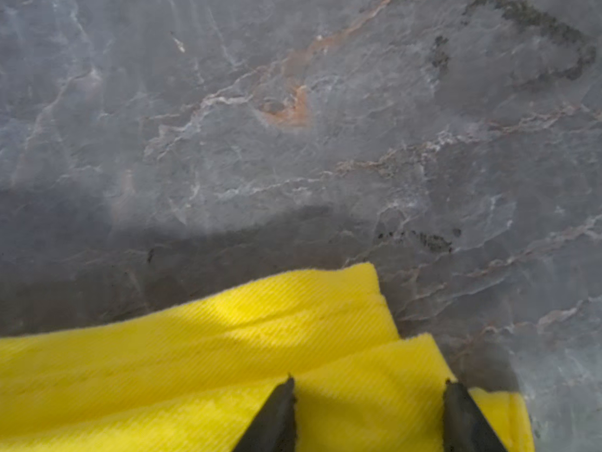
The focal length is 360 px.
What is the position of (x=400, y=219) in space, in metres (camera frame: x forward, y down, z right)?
(0.120, -0.002, 0.034)

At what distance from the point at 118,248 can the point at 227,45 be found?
8.5 centimetres

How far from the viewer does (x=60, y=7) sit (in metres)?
0.155

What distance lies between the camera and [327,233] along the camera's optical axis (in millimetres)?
129

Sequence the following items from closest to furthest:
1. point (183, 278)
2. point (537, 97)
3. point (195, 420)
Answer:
point (537, 97) → point (195, 420) → point (183, 278)

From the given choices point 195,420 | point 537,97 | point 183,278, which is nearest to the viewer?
point 537,97

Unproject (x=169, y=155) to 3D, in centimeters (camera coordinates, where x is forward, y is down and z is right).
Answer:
(14.7, -2.5, -4.8)

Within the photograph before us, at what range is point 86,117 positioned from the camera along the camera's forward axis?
15.7 centimetres

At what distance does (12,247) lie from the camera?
0.176 metres

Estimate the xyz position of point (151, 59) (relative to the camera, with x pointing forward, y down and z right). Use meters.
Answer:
(0.145, -0.058, -0.055)

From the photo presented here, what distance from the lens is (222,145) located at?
0.139 meters

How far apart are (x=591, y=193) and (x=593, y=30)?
46 millimetres

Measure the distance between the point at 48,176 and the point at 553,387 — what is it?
20.3 cm

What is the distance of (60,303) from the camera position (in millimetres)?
171

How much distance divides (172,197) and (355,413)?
0.321ft

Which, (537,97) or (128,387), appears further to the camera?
(128,387)

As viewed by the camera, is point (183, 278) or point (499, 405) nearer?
point (499, 405)

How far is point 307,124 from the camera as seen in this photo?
12.7cm

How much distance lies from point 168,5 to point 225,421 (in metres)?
0.136

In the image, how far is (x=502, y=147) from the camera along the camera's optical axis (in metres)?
0.107

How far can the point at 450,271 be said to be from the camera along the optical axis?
0.384ft

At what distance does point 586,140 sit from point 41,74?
0.202m

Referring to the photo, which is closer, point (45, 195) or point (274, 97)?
point (274, 97)
